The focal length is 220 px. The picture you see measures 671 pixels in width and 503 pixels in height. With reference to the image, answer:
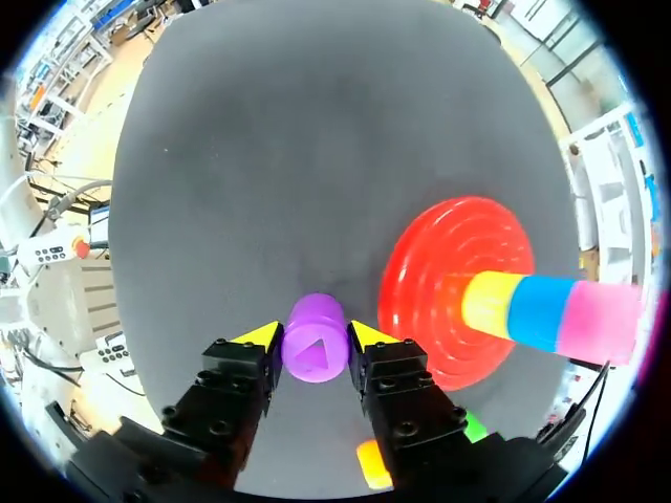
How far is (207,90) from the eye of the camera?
6.55 inches

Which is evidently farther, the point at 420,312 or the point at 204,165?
the point at 204,165

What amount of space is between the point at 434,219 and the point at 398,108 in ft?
0.363

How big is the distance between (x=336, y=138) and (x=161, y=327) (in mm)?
228

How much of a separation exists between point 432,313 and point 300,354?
0.329ft

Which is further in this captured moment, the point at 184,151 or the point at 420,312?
the point at 184,151

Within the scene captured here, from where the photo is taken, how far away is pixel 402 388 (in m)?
0.062

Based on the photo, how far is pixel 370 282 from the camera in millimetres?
160

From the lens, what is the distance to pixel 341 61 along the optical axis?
0.169m

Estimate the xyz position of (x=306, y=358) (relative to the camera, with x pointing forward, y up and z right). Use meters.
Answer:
(0.083, -0.047, -0.007)

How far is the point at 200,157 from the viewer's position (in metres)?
0.163

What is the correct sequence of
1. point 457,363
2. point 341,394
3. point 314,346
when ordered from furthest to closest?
point 341,394, point 457,363, point 314,346

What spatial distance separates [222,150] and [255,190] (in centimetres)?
5.1

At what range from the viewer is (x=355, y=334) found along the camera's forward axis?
0.096 metres

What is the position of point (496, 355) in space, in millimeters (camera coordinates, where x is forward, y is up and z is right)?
(136, -101, 157)

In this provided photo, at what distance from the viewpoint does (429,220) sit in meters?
0.143

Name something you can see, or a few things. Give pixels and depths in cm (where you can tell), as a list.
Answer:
- orange cylinder (372, 461)
- purple cylinder (316, 349): 8.3 cm

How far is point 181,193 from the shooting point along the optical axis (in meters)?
0.161
